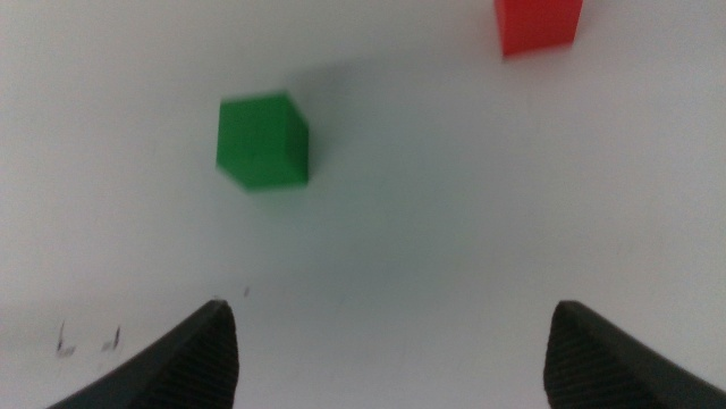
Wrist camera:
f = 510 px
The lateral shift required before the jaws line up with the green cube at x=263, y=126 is 7.5 cm left.
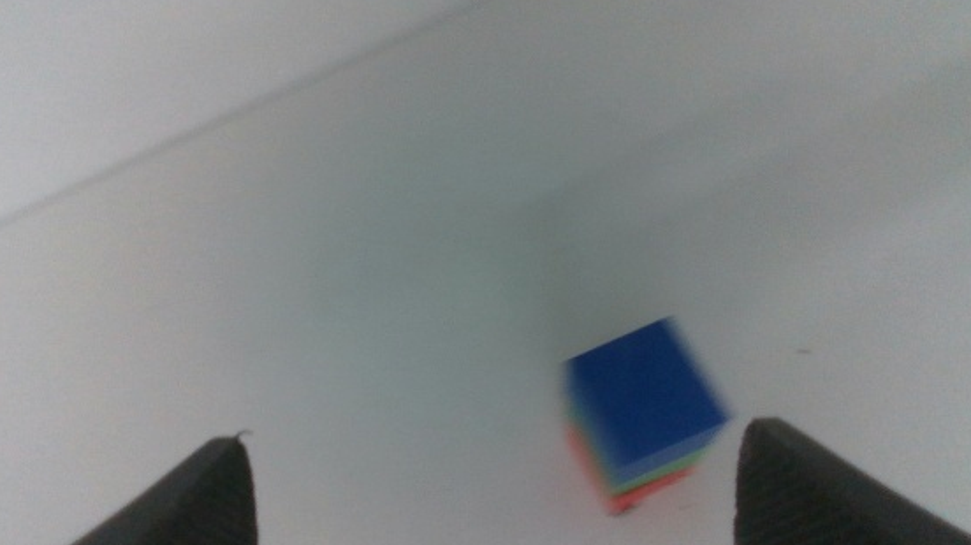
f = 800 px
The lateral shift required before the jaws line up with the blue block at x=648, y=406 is 6.9 cm right.
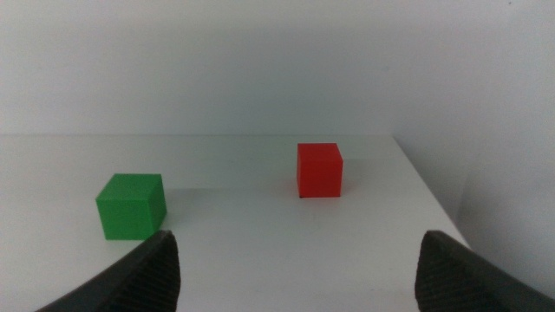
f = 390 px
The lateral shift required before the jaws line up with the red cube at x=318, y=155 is 4.1 cm right.
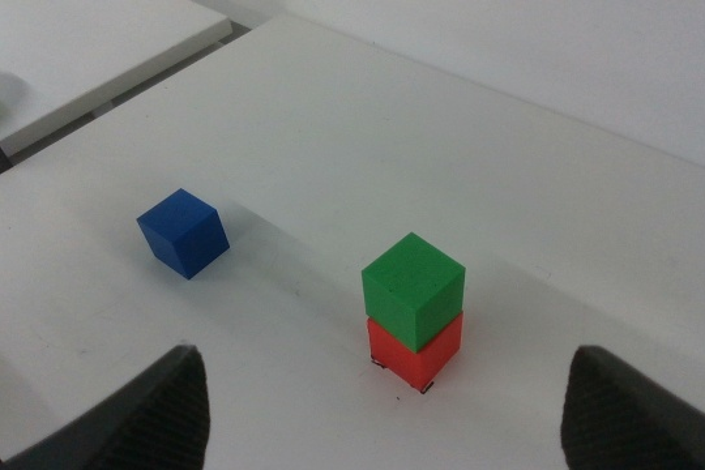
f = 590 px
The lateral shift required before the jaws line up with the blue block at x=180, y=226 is 15.9 cm left.
